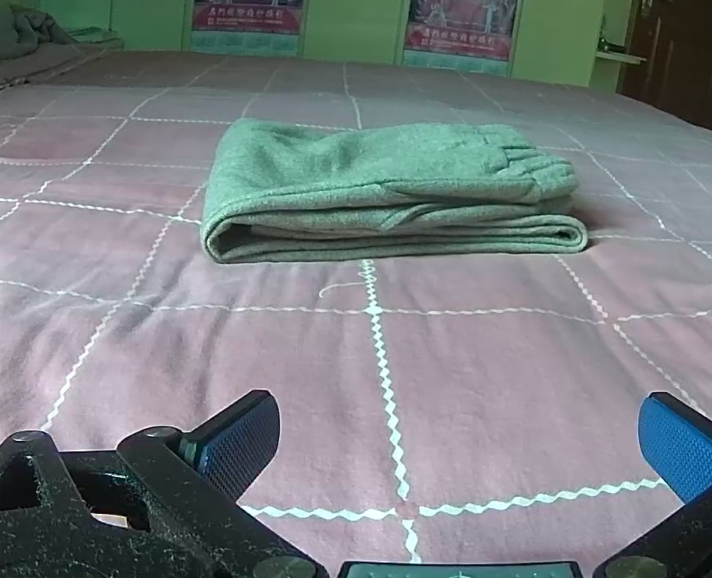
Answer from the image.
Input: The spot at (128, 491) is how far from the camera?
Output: 9.1 centimetres
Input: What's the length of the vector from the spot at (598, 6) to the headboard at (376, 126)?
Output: I can't answer that: there isn't a headboard in the photo.
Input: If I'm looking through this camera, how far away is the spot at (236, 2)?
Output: 203.8 centimetres
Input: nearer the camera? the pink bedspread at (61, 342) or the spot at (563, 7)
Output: The pink bedspread at (61, 342)
